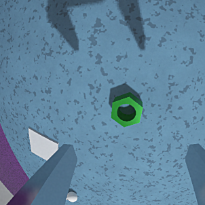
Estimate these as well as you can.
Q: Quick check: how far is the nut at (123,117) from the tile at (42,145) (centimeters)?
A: 19.5 cm
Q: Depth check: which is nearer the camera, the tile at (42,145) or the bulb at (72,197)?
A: the tile
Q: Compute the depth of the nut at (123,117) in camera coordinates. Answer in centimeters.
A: 18.2 cm
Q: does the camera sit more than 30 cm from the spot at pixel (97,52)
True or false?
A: false
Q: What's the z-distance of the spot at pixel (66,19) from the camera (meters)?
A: 0.160 m
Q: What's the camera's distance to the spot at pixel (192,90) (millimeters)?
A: 152 mm
